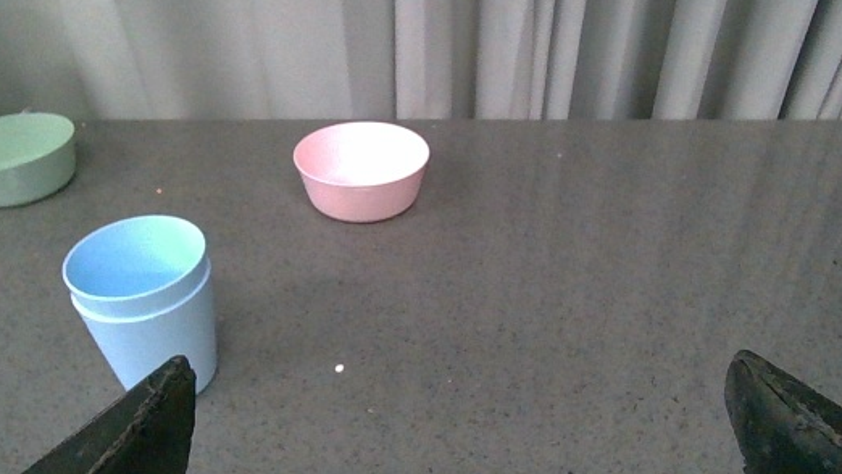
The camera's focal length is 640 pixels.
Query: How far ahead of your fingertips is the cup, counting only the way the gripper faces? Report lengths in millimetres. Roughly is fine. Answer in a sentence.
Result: The approach depth from the fingertips to the cup is about 253 millimetres.
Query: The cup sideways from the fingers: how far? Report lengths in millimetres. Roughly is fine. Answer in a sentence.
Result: Relative to the jaws, the side-to-side position of the cup is 175 millimetres to the left.
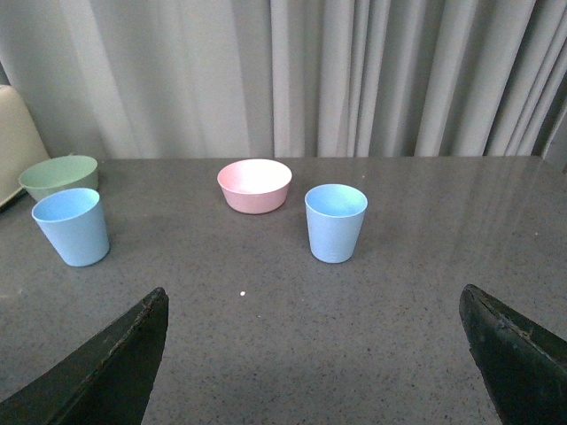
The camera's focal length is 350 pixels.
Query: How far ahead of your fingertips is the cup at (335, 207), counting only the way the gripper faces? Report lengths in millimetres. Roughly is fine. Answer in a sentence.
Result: The approach depth from the fingertips to the cup at (335, 207) is about 343 millimetres.
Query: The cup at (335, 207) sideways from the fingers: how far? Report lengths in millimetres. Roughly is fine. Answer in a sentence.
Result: Relative to the jaws, the side-to-side position of the cup at (335, 207) is 60 millimetres to the right.
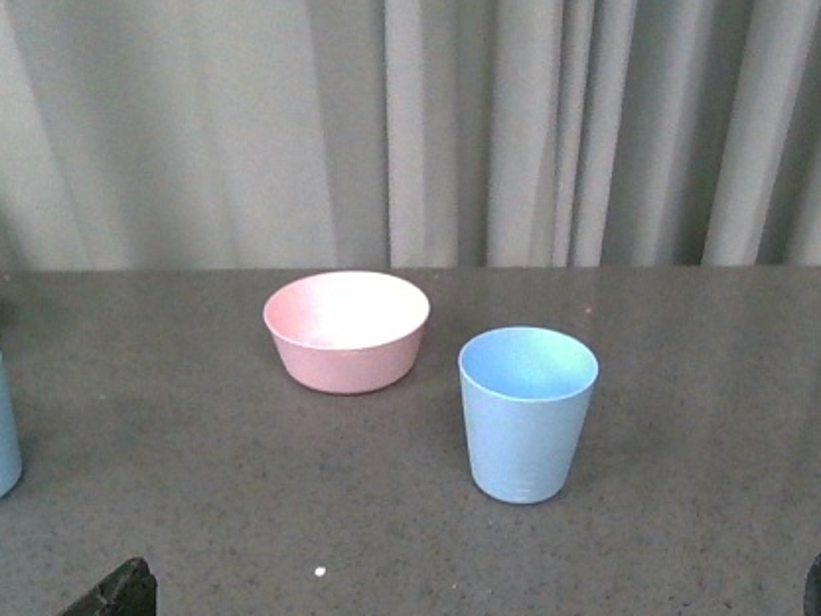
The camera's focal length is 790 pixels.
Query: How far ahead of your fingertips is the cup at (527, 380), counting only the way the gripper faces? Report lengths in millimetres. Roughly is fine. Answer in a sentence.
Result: The approach depth from the fingertips to the cup at (527, 380) is about 343 millimetres.
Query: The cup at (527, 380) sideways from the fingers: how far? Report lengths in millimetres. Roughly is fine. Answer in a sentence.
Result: Relative to the jaws, the side-to-side position of the cup at (527, 380) is 60 millimetres to the right.
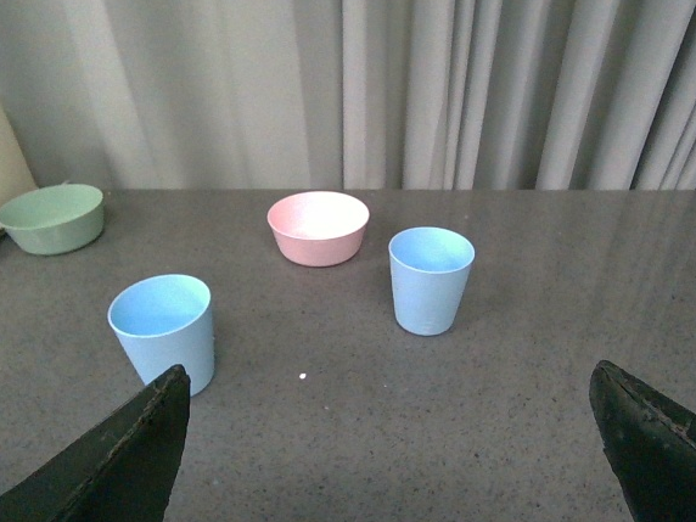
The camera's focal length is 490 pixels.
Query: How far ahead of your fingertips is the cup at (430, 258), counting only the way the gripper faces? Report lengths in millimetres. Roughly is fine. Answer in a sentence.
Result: The approach depth from the fingertips to the cup at (430, 258) is about 344 millimetres.
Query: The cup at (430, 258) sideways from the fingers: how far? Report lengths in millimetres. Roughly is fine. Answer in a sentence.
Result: Relative to the jaws, the side-to-side position of the cup at (430, 258) is 71 millimetres to the right.
